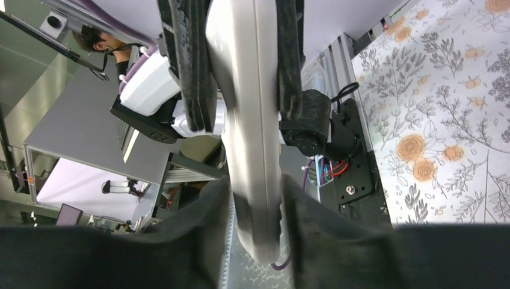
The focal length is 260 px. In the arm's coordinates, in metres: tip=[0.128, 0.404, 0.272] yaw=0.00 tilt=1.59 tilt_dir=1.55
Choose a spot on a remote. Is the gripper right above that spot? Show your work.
Remote: at (249, 120)
Going straight down, the gripper lands at: (477, 262)
Offset right in the image ≈ 0.055 m, after correcting for the viewing angle (in raw pixels, the point is left of the landing spot)
Offset up in the image ≈ -0.023 m, after correcting for the viewing angle (in raw pixels, the point is above the landing spot)
Image right, in the arm's axes = (cos(yaw), sin(yaw)) = (cos(0.00), sin(0.00)) = (1.000, 0.000)
Image up, in the arm's axes = (-sin(yaw), cos(yaw)) = (0.000, 1.000)
Move = offset right · image right + offset up · image up = 0.055 · (1.000, 0.000) + (-0.023) · (0.000, 1.000) = (0.055, -0.023) m
New position = tip + move = (0.128, 0.404) + (0.055, -0.023) = (0.183, 0.381) m
Distance to move = √(0.055² + (-0.023)²) = 0.060 m
Lined up (within 0.02 m)? 0.060 ≥ 0.02, so no
